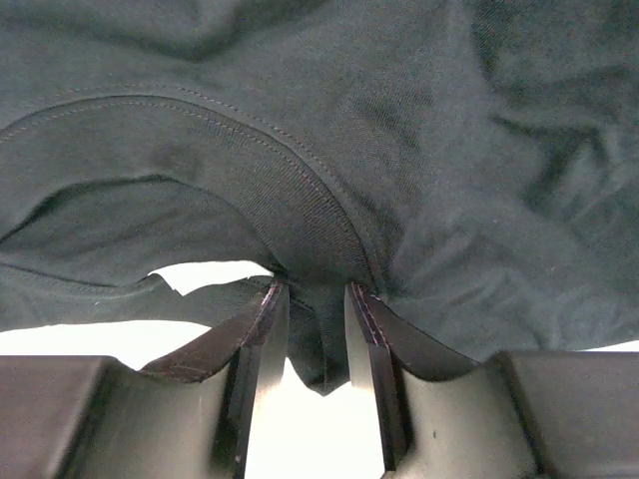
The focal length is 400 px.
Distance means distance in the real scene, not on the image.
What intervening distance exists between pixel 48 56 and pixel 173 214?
0.06 m

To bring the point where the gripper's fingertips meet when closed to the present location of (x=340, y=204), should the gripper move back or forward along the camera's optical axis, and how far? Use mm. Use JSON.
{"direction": "back", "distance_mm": 19}

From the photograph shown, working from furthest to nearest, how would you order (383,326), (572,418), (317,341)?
1. (317,341)
2. (383,326)
3. (572,418)

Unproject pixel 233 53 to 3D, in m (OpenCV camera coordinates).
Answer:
(-0.026, -0.057, 0.122)

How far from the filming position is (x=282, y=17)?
117 mm

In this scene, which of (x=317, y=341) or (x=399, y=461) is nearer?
(x=399, y=461)

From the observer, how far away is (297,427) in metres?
0.18

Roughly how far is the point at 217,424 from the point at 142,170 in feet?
0.32

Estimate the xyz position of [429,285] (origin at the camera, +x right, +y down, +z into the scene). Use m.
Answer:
(0.044, 0.018, 0.151)

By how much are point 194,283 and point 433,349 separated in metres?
0.10

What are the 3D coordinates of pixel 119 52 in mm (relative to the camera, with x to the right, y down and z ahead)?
(-61, -58, 121)

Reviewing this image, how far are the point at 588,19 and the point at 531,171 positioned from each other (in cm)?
4.8

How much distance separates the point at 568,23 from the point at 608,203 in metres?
0.07

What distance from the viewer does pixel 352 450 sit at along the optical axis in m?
0.18

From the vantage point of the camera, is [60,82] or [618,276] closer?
[60,82]

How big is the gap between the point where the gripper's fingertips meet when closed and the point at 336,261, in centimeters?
1.7

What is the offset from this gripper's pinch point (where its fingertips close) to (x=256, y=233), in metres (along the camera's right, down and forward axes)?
(-0.022, -0.023, -0.007)

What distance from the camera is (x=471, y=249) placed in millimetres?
149

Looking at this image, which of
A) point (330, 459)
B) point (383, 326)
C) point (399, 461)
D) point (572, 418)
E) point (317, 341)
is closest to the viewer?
point (572, 418)

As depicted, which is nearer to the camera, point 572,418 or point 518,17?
point 572,418

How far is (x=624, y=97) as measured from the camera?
0.416 ft

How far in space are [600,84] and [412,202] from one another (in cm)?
7.1

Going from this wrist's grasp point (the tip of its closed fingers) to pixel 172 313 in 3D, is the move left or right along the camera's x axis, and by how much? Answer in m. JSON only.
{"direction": "left", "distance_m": 0.056}

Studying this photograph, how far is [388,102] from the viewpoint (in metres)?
0.12

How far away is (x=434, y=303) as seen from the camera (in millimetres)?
155

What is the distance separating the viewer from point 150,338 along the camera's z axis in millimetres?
156

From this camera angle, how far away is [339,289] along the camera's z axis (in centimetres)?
14.5
